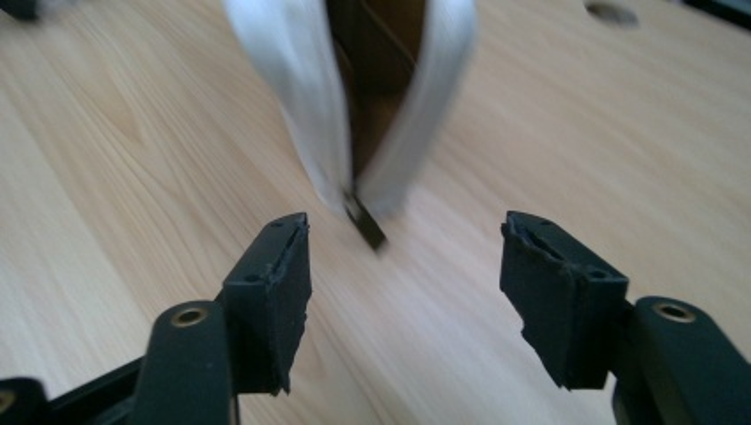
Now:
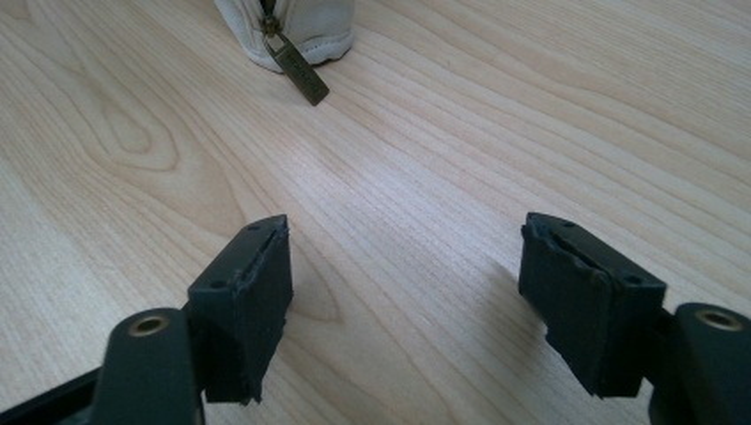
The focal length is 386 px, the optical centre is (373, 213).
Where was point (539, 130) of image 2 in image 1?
hidden
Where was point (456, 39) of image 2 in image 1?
[489, 203]
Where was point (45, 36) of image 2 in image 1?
[152, 156]
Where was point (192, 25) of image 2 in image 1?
[273, 161]
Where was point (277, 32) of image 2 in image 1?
[355, 199]
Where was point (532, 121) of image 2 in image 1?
hidden
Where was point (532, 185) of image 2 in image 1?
hidden
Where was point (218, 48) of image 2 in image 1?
[296, 187]
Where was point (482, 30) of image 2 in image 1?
[511, 198]
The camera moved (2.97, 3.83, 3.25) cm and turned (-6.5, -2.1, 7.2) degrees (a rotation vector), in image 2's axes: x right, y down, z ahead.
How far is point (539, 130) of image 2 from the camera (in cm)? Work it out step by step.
Match in image 1: hidden, so can't triangulate
Estimated depth ≈ 13.5 cm
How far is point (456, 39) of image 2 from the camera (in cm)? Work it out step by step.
Match in image 1: (489, 203)
Lens distortion: small
Corrected for the turn = (489, 203) rotated by (6.5, 2.1, -7.2) degrees = (501, 143)
Disparity in y = 143 - 39 = 104 px
Pixels from centre = 143 - 213 = -70 px
Depth = (focal length × move down - pixels from centre × move ahead) / disparity = (386 × 3.83 - (-70) × 3.25) / 104 = (1478.38 - (-227.5)) / 104 = 1705.88 / 104 = 16.4 cm
